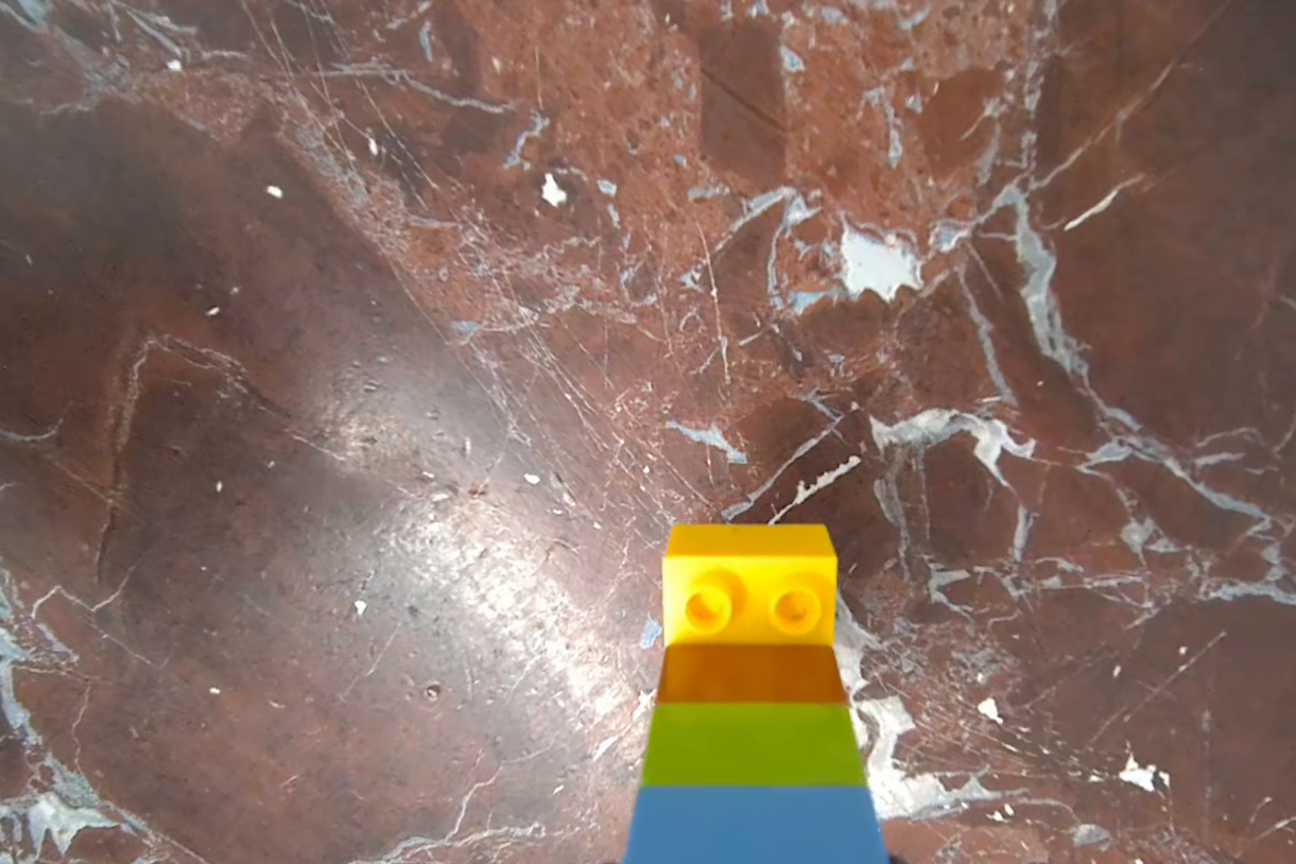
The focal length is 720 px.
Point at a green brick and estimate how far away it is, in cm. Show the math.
Pixel: (720, 744)
Edge pixels: (649, 744), (856, 744)
Apparent size = 856 - 649 = 207 px
Physical size ≈ 3.1 cm
Depth = focal length × physical size / apparent size = 720 × 3.1 / 207 = 10.8 cm
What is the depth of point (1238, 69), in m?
0.164
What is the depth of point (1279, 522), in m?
0.191
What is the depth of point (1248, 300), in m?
0.177
